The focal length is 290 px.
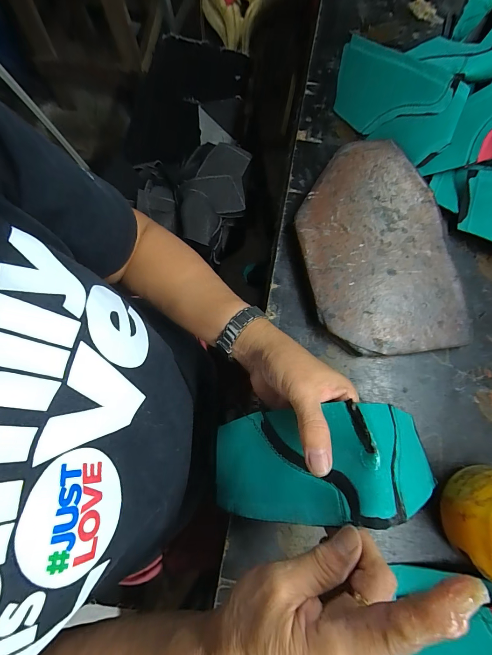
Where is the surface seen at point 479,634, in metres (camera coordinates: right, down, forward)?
(0.197, 0.259, 0.249)

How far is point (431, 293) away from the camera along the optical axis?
0.327 meters

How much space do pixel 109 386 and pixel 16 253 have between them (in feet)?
0.312

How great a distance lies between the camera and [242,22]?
82.5cm

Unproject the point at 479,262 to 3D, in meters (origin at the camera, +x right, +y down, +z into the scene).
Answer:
(0.285, -0.079, 0.355)

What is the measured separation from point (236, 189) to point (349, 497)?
17.93 inches

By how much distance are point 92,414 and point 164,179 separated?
0.443 metres

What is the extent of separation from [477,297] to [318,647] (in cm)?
36.7

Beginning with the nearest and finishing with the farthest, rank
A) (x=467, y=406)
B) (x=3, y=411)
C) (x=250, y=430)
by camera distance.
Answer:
1. (x=3, y=411)
2. (x=250, y=430)
3. (x=467, y=406)

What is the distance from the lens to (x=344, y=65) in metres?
0.355

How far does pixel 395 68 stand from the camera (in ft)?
1.088

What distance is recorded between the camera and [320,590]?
18.0cm

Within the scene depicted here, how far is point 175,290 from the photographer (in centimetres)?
29.7

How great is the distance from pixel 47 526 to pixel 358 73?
520 mm

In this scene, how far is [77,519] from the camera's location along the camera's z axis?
17.8cm

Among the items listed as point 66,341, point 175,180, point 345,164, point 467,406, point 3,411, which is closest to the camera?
point 3,411

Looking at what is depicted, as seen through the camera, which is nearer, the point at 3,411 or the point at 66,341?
the point at 3,411

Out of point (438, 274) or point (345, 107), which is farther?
point (345, 107)

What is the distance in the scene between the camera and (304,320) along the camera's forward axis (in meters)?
0.339

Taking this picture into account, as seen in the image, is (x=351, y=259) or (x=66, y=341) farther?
(x=351, y=259)

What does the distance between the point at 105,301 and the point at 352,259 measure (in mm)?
261

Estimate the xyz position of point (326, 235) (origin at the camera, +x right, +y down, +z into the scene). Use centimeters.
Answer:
(9.5, -10.7, 34.1)

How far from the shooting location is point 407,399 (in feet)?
1.054
